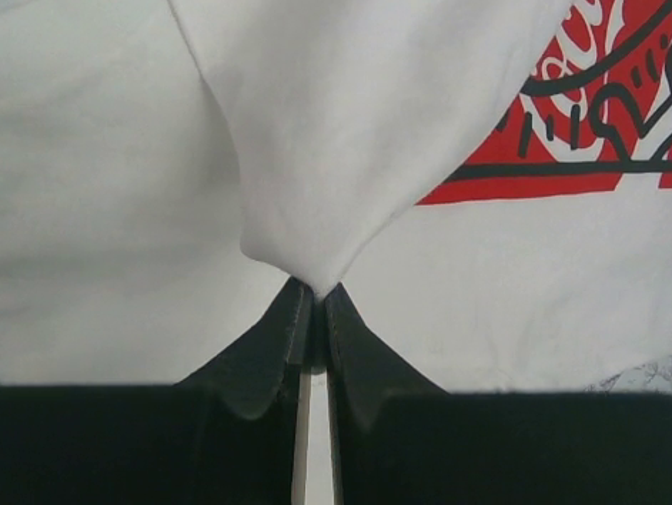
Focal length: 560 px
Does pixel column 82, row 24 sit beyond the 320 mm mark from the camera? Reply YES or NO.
NO
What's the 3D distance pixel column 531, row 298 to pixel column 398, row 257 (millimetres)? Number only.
93
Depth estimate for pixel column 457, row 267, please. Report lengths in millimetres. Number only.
266
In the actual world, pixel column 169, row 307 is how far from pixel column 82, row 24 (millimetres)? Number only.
100
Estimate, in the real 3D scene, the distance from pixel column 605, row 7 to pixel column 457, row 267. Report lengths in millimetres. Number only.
142
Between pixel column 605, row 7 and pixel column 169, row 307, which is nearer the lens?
pixel column 169, row 307
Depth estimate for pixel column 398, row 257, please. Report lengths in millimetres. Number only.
248
